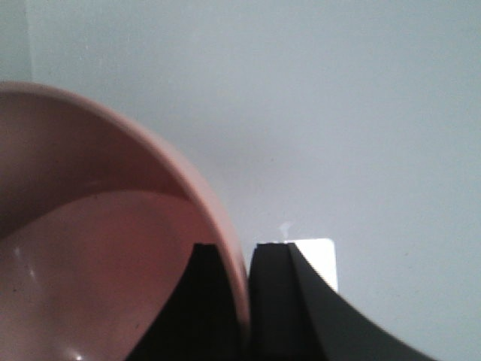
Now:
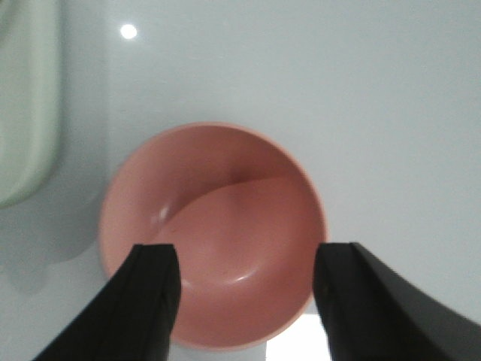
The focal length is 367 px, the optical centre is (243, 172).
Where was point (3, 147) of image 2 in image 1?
out of view
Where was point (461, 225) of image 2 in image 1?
[453, 178]
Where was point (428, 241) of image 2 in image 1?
[418, 198]
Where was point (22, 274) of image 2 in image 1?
out of view
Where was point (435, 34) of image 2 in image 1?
out of view
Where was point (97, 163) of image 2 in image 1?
hidden
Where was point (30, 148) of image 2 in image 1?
out of view
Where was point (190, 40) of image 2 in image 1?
out of view
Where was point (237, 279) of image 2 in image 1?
hidden
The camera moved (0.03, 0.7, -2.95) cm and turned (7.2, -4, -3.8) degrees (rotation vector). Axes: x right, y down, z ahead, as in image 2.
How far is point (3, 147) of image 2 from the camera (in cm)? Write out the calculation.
Same point in image 1: out of view, so can't triangulate
Depth by eye ≈ 21.3 cm
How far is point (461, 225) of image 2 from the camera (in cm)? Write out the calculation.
Same point in image 1: (453, 178)
Lens distortion: small
With the camera's turn undone = (453, 178) rotated by (-7.2, 4, 3.8) degrees = (489, 241)
Shift in x = 489 - 461 = 28 px
Pixels from centre = 489 - 243 = 246 px
Depth = (focal length × move right - pixels from centre × move ahead) / shift = (367 × 0.03 - 246 × (-2.95)) / 28 = (11.01 - (-725.7)) / 28 = 736.71 / 28 = 26.3 cm
